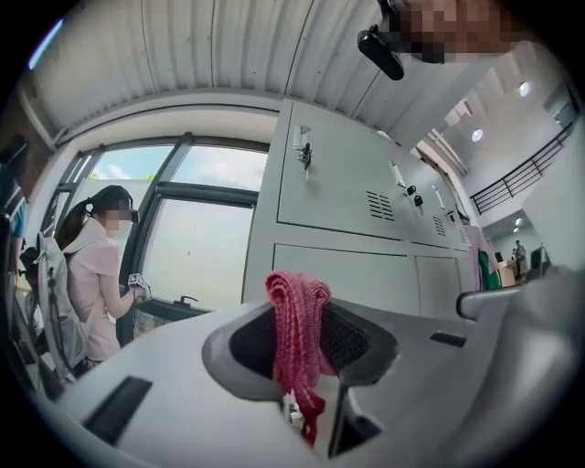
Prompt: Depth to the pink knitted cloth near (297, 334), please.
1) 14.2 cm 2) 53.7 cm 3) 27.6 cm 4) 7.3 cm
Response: 4

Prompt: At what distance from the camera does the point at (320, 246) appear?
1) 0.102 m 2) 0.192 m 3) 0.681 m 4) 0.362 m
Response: 2

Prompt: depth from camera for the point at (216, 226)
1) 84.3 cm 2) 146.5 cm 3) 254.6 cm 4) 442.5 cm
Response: 1

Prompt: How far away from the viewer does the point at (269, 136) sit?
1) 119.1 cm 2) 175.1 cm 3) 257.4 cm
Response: 1

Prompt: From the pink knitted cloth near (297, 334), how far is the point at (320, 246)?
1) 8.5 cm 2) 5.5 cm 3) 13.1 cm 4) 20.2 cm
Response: 3

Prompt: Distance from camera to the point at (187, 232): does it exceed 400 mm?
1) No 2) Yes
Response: 2

